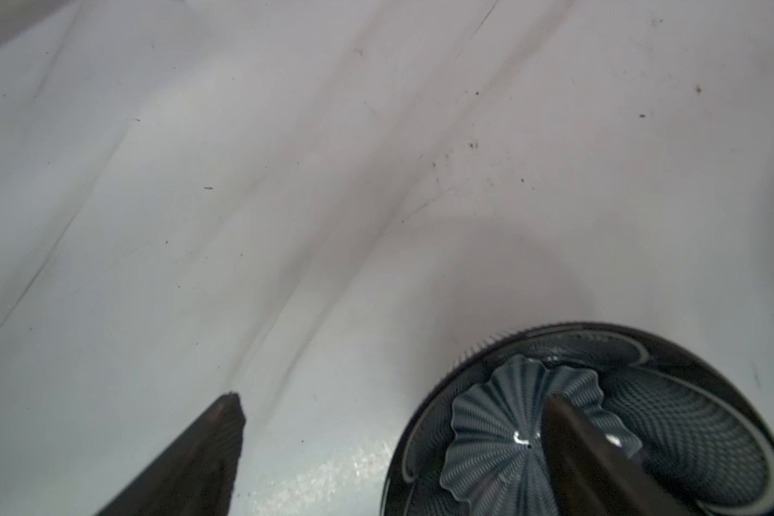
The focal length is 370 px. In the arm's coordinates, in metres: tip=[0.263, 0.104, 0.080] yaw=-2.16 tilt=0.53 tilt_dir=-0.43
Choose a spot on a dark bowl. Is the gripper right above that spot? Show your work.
Dark bowl: pixel (699, 436)
Spot straight below the gripper: (397, 337)
Error right in the image ≈ 0.097 m
Error up in the image ≈ -0.016 m
Image right, in the arm's axes = (cos(yaw), sin(yaw)) = (cos(-2.16), sin(-2.16)) = (-0.556, -0.831)
Image up, in the arm's axes = (-sin(yaw), cos(yaw)) = (0.831, -0.556)
Move = error right × image right + error up × image up = 0.097 × (-0.556, -0.831) + (-0.016) × (0.831, -0.556) = (-0.067, -0.072) m
Target = tip + move = (0.263, 0.104) + (-0.067, -0.072) = (0.196, 0.032) m
Length of the move = √((-0.067)² + (-0.072)²) = 0.098 m
Lined up (within 0.02 m)? 0.098 ≥ 0.02, so no
